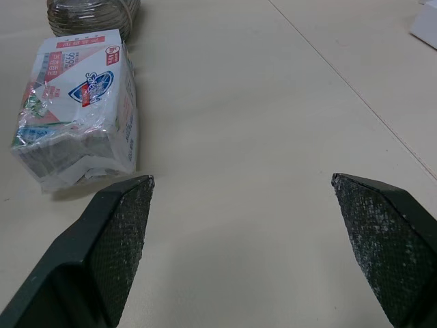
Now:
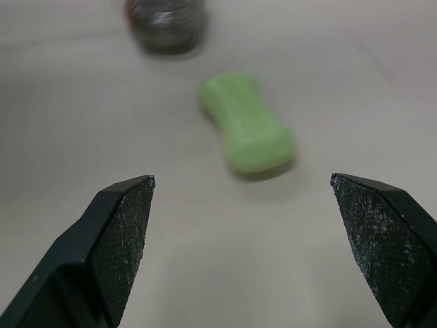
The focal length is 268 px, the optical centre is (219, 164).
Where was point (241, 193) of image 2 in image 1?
hidden
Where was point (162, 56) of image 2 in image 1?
hidden
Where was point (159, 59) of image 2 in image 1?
hidden
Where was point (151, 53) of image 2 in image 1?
hidden
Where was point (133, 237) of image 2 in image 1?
on the gripper
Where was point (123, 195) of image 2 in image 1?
on the gripper
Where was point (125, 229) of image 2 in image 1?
on the gripper
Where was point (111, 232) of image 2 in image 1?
on the gripper
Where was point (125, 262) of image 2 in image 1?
on the gripper
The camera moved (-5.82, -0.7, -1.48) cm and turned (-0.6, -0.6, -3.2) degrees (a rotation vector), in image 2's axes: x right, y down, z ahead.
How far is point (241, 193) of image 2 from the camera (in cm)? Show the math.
Same point in image 1: hidden, so can't triangulate
Estimated depth ≈ 15.2 cm
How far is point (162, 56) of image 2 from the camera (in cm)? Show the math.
Same point in image 1: hidden, so can't triangulate
Estimated depth ≈ 24.3 cm
